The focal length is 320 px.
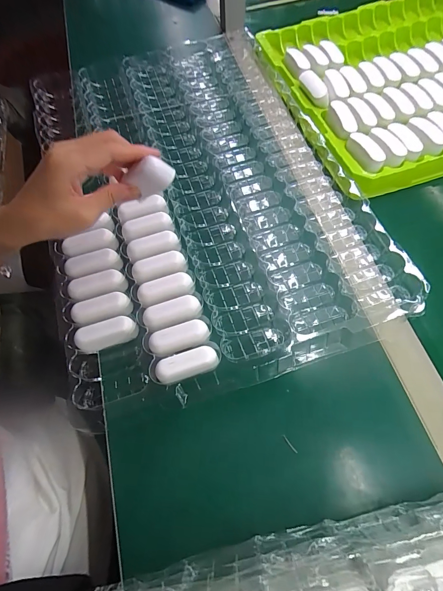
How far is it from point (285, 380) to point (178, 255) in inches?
7.27

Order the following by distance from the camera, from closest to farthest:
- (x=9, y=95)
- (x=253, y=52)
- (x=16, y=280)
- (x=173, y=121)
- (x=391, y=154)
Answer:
(x=391, y=154) → (x=173, y=121) → (x=253, y=52) → (x=16, y=280) → (x=9, y=95)

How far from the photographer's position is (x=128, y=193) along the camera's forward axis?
0.317 meters

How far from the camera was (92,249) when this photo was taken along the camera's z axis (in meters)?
0.393

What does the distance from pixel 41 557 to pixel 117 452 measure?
10.6cm

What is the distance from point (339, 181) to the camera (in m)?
0.452

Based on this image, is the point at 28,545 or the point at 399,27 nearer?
the point at 28,545

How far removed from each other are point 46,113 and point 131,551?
59.7 cm

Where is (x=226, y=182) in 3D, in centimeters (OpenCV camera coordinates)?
(0.7, -15.7, 45.7)

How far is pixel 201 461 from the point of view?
1.046ft

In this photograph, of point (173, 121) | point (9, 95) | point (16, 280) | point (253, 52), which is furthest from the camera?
point (9, 95)

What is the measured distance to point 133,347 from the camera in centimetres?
35.9

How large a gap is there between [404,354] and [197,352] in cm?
21.9

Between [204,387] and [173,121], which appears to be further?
[173,121]

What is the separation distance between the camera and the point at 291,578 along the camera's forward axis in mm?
214

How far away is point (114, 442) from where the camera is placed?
0.314 meters

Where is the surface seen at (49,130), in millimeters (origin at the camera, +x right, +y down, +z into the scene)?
(-263, -252, 501)

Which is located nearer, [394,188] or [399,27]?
[394,188]

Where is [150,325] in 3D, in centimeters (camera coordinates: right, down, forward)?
(-7.7, 3.2, 34.9)

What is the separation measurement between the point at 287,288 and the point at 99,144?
0.794 ft

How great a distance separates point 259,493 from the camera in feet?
1.001

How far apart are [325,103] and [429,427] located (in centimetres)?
45.2

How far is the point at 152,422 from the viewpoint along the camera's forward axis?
323mm
